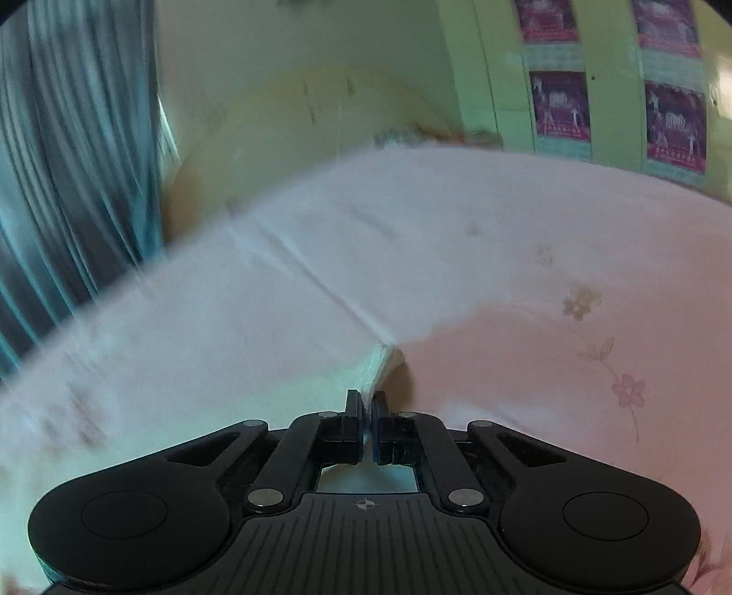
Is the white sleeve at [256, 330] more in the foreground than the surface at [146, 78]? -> Yes
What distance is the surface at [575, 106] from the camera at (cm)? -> 144.8
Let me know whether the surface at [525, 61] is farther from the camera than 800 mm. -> Yes
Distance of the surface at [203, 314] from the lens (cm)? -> 31.5
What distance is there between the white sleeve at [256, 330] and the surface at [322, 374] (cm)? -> 8.6
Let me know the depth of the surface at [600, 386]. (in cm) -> 14.3
